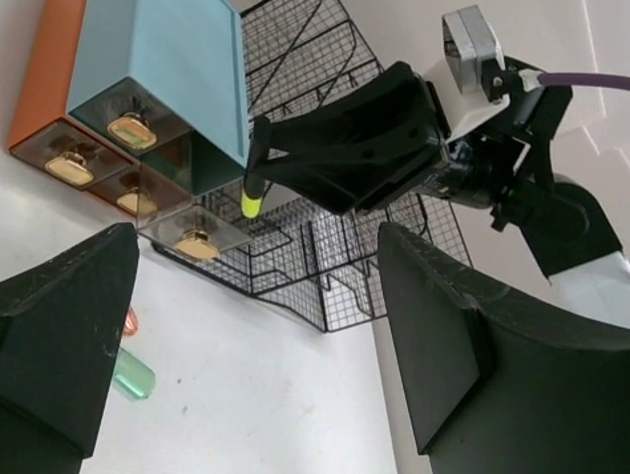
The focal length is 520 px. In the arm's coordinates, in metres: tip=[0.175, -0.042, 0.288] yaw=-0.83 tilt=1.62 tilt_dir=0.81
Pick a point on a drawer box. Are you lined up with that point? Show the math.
Drawer box: pixel (156, 31)
Where the gripper would land if it went straight down: left of the image
Error right in the image ≈ 0.042 m
Error up in the image ≈ 0.301 m
Image right, in the arm's axes = (cos(yaw), sin(yaw)) = (cos(-0.83), sin(-0.83)) = (0.675, -0.738)
Image up, in the arm's axes = (-sin(yaw), cos(yaw)) = (0.738, 0.675)
Move = error right · image right + error up · image up = 0.042 · (0.675, -0.738) + 0.301 · (0.738, 0.675) = (0.250, 0.172) m
New position = tip + move = (0.175, -0.042) + (0.250, 0.172) = (0.425, 0.130) m
Length of the move = √(0.250² + 0.172²) = 0.303 m
Lined up (within 0.02 m)? 0.303 ≥ 0.02, so no
